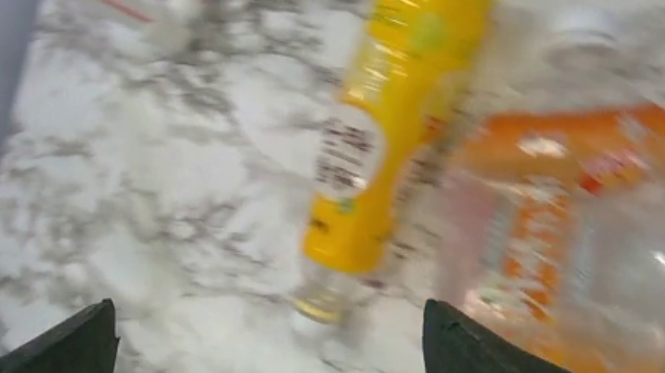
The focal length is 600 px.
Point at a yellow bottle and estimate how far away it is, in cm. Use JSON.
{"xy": [430, 11], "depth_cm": 29.8}
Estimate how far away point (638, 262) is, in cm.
23.6
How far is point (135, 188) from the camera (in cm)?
53.8
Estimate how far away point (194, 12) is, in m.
0.490
